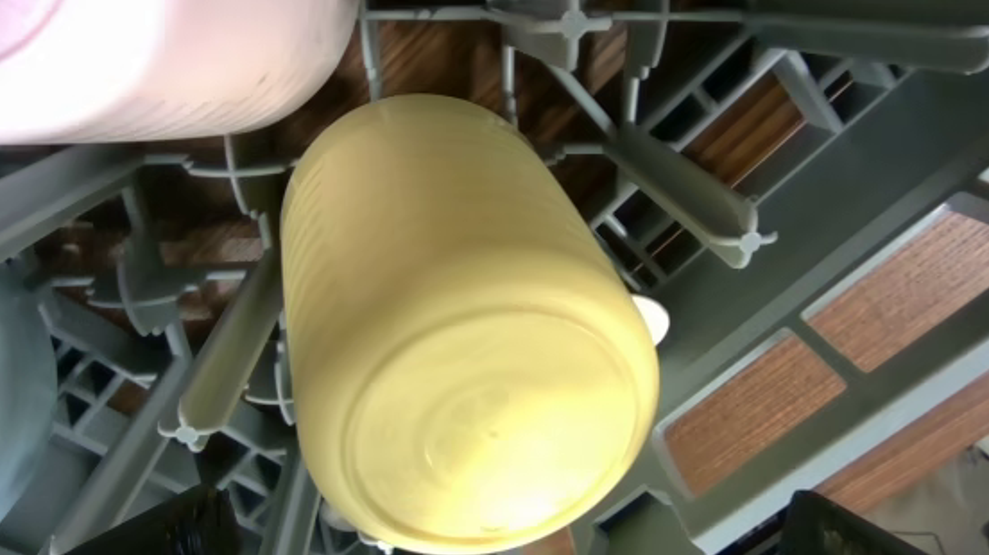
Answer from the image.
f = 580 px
### How far from the camera would you say the yellow cup near 475,367 is?
Options: 0.013 metres | 0.045 metres | 0.024 metres | 0.085 metres
0.085 metres

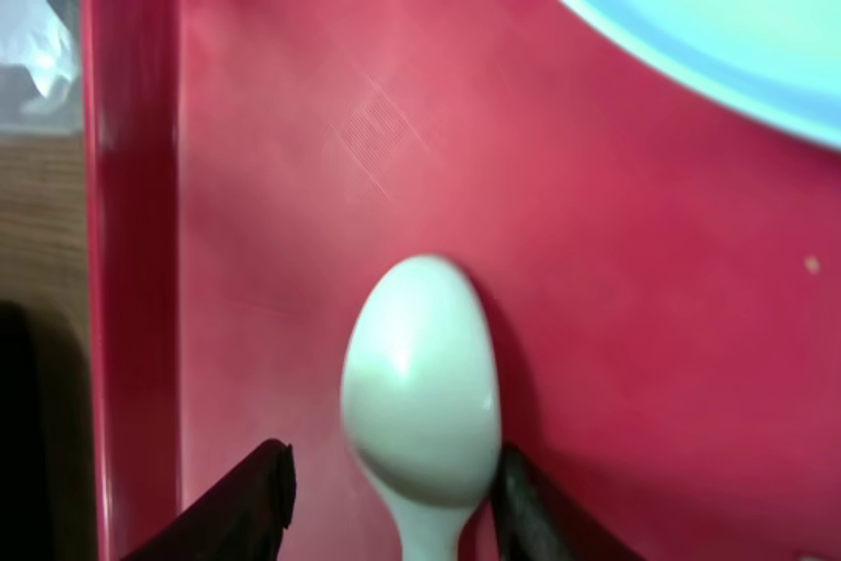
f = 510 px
### How far from the camera would you say the white spoon near 419,374 is?
Options: 0.164 metres | 0.087 metres | 0.046 metres
0.087 metres

